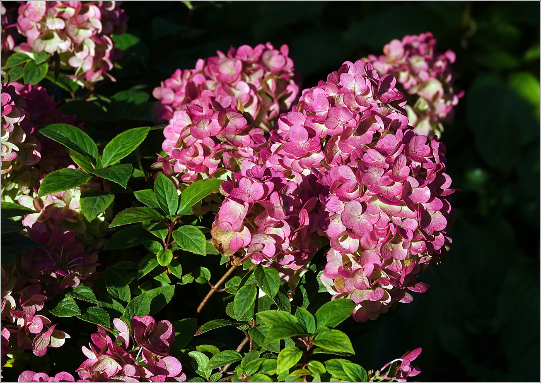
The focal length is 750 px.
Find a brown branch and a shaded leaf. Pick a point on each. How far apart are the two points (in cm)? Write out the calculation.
Brown branch: pixel (215, 289), depth ~ 65.5 cm
Shaded leaf: pixel (95, 203), depth ~ 64.9 cm
Gap across the image ~ 12.8 cm
Depth gap = 65.5 - 64.9 = 0.6 cm
Total distance = sqrt(gap across the image**2 + depth gap**2) = sqrt(12.8**2 + 0.6**2) = 12.8 cm
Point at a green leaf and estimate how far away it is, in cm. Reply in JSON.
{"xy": [72, 140], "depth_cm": 66.9}
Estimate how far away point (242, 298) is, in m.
0.618
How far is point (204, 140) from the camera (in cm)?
66.9
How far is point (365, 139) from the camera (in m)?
0.624
